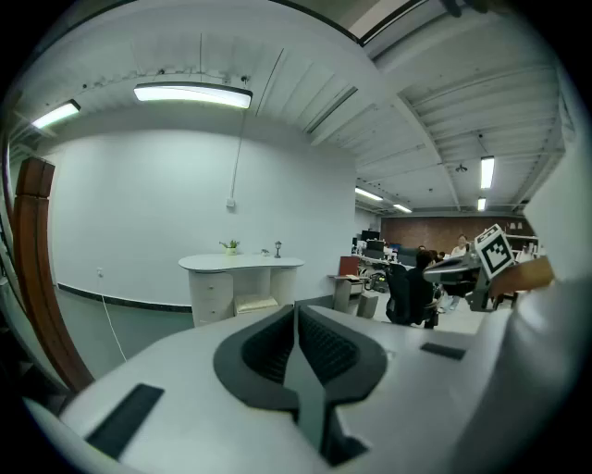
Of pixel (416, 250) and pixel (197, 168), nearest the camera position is pixel (197, 168).
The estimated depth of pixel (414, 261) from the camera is 9.1 feet.
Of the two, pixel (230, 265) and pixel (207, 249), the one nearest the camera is pixel (230, 265).
